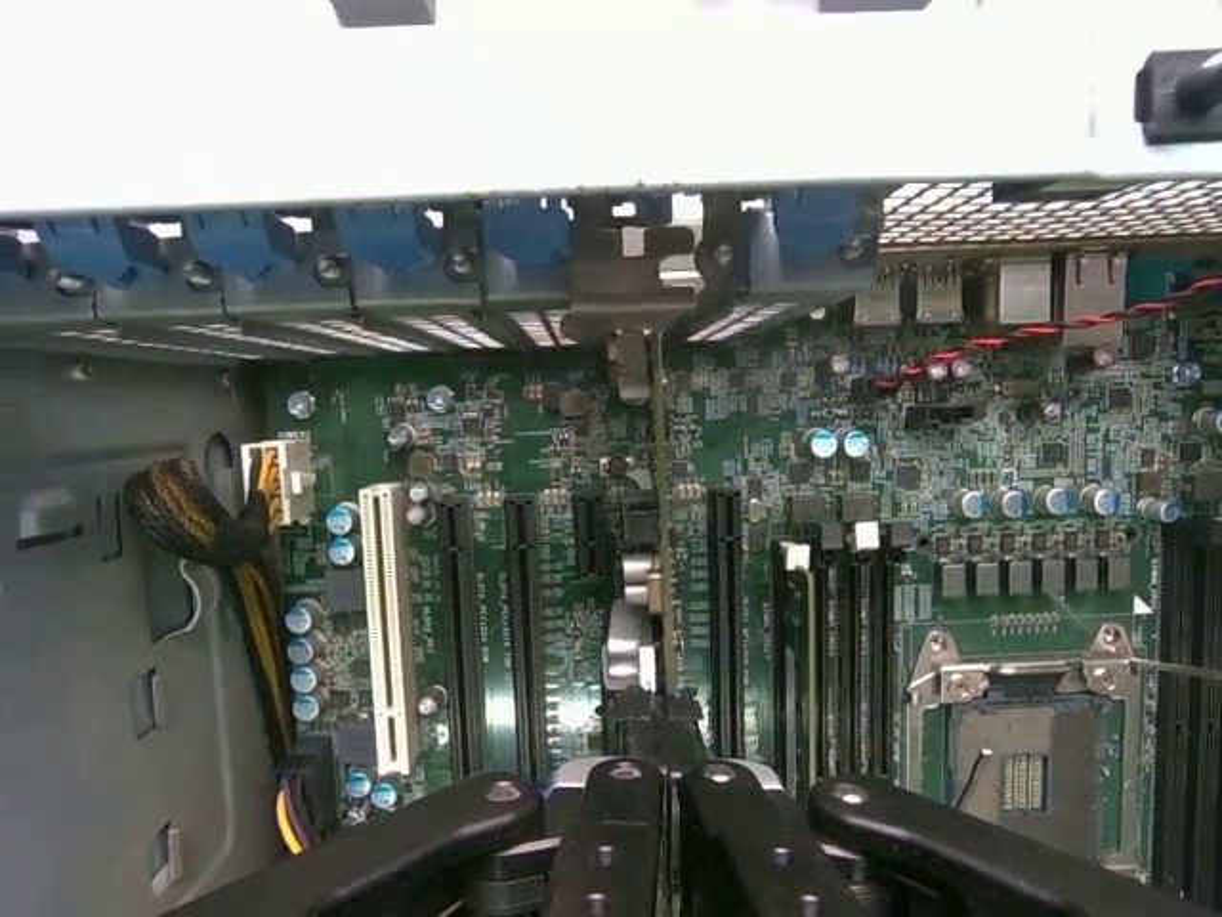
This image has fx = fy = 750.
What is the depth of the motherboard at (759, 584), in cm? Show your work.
Physical size ≈ 27.5 cm
Opposite edges: (283, 576), (1162, 591)
Size in the image = sqrt((1162 - 283)^2 + (591 - 576)^2) = 879 px
Depth = focal length * physical size / size in the image = 750 * 27.5 / 879 = 23.5 cm
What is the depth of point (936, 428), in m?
0.229
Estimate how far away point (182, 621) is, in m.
0.185
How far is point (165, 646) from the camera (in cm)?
18.0
